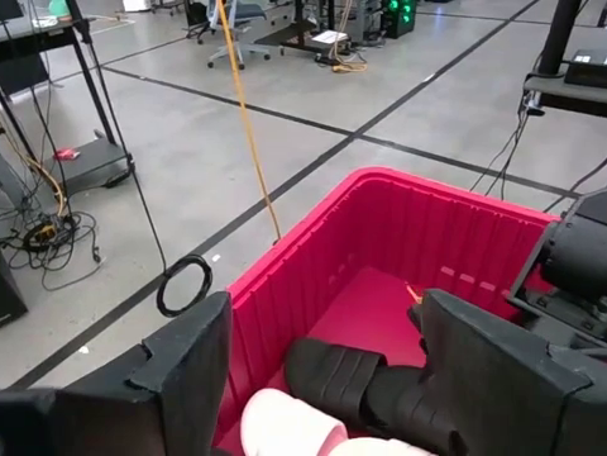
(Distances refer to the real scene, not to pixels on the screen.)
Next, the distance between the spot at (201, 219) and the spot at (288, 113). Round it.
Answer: 156 cm.
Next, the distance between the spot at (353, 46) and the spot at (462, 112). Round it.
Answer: 214 cm.
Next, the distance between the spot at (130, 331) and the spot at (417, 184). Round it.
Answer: 158 cm.
